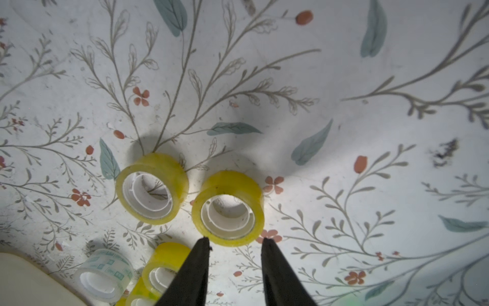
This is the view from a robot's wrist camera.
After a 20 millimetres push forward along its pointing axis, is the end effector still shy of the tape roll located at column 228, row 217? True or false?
true
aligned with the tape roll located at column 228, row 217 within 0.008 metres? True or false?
false
